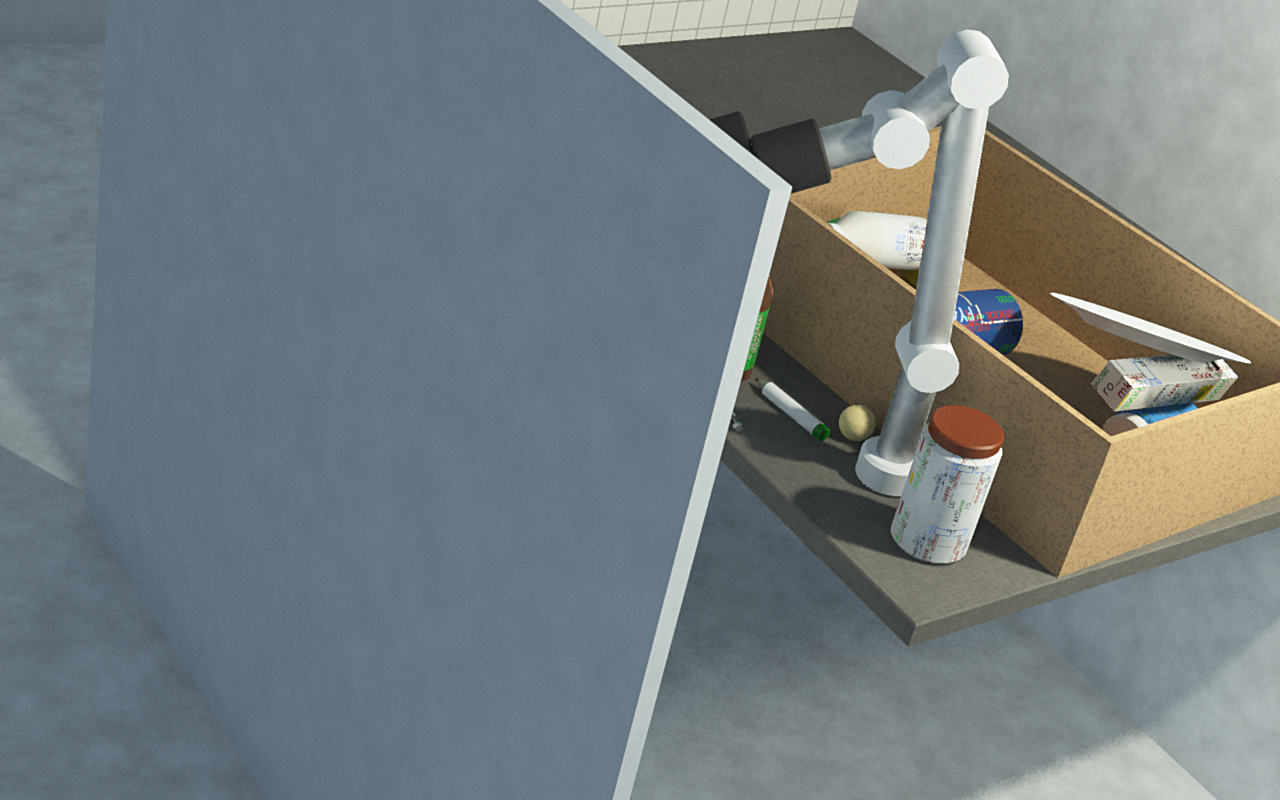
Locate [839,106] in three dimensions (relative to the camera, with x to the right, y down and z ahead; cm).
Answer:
(29.7, -43.7, 285.8)

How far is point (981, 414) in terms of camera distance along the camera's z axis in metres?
1.91

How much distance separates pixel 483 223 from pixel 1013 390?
592mm

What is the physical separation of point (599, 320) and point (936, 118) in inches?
16.48

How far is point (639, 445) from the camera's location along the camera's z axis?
1575 mm

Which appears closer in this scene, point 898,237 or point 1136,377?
point 1136,377

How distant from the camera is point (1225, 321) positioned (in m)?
2.21

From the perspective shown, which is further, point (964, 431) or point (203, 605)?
point (203, 605)

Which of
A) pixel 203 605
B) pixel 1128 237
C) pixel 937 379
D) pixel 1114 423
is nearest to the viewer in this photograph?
pixel 937 379

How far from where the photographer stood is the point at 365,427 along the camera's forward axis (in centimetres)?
200.0

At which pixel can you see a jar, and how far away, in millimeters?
(947,484), 1883 millimeters

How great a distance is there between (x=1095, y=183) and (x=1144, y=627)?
658mm

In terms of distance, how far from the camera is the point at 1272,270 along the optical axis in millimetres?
2540

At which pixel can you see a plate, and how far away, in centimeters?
[1147,336], 203.3 centimeters

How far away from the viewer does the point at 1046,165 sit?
282.5 cm

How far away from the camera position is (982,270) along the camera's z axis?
8.186ft

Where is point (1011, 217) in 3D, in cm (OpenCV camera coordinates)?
(47.2, -23.2, 243.7)

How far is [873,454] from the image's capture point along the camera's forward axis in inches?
79.65

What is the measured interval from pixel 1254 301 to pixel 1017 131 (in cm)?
48.1
